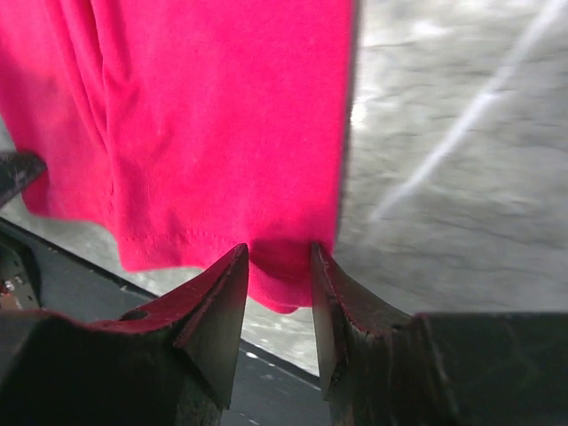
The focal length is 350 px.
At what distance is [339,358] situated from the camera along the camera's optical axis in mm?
70

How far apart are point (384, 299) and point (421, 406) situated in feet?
0.375

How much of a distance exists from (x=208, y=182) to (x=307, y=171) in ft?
0.165

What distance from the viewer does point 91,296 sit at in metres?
0.269

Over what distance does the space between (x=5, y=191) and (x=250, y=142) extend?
0.529 ft

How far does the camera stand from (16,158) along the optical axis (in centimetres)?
20.3

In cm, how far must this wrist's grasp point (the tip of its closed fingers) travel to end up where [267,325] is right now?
5.9

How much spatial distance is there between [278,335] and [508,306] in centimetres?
11.2

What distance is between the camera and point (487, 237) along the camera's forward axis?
0.379 ft

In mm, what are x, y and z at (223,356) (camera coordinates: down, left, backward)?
(43, 20, -103)

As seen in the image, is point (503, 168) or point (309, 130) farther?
point (309, 130)

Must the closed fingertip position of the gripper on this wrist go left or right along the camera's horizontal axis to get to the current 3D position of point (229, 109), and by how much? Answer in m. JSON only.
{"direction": "left", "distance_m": 0.019}

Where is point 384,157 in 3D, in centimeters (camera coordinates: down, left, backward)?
(-1.8, -3.2, -12.0)

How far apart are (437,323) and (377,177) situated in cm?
9.5

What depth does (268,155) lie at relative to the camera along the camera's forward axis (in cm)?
13.8

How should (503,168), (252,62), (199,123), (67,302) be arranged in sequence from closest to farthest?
(503,168), (252,62), (199,123), (67,302)

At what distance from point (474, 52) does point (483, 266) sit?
70 mm

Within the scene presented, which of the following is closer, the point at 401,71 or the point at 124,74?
the point at 401,71

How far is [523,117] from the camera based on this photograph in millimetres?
97

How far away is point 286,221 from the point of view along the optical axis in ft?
0.476

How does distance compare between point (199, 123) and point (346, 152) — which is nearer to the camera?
point (346, 152)

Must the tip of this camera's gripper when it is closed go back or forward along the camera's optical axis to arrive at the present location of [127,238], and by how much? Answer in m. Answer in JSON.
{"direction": "forward", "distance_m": 0.039}

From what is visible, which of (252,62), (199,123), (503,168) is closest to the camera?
(503,168)

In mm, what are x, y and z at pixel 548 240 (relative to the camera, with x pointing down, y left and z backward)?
(9, -80, -107)

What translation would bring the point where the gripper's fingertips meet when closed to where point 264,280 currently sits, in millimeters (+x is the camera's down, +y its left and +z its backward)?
(13, 7, -13)

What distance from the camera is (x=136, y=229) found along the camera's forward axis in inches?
7.29

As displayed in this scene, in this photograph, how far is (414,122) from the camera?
0.363ft
